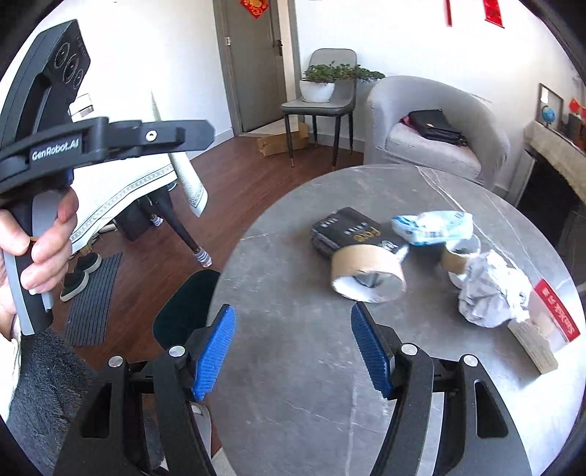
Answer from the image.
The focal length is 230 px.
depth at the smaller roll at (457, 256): 154 millimetres.
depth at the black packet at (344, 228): 189 millimetres.
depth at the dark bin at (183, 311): 501 millimetres.
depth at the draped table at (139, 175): 472 millimetres.
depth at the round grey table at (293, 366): 136 millimetres.
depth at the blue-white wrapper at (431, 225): 178 millimetres.
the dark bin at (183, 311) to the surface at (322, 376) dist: 480 millimetres.
